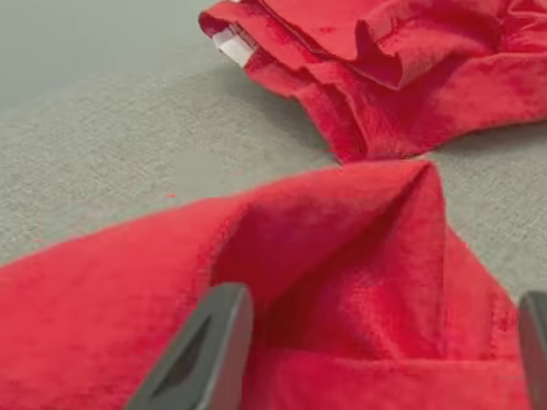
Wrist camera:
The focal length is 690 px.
What's the distance between the point at (522,84) and the point at (456,287)? Give it in millimetres. No need to be exact. Leave out the unit. 170
What's the distance between the point at (322,87) and the point at (375,237)? Give it in millimetres. No need to be exact. Leave out the unit. 165
What's the distance between the point at (357,83) and the point at (459,378)? Give it in millimetres. No need to be exact. Leave out the unit. 178
The point at (375,237): less than 70 mm from camera? (Y/N) N
is the point at (108,2) further away than 2000 mm from cam
(Y/N) N
How far into the scene is the point at (522,84), counting from the camera? Give it in millimetres. No need to be exact. Leave out the unit. 301
what depth is the point at (456,287) at
Give it in millimetres. No need to be exact. Leave out the unit. 163
